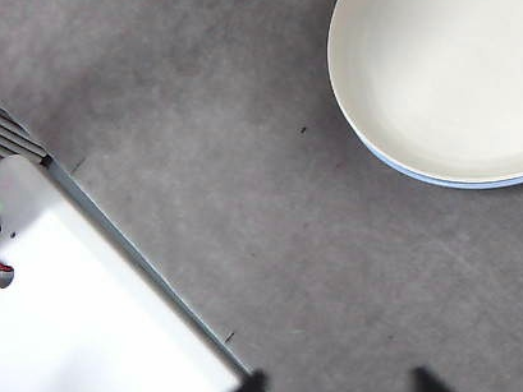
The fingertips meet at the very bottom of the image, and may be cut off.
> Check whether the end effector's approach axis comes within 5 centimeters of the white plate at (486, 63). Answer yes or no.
No
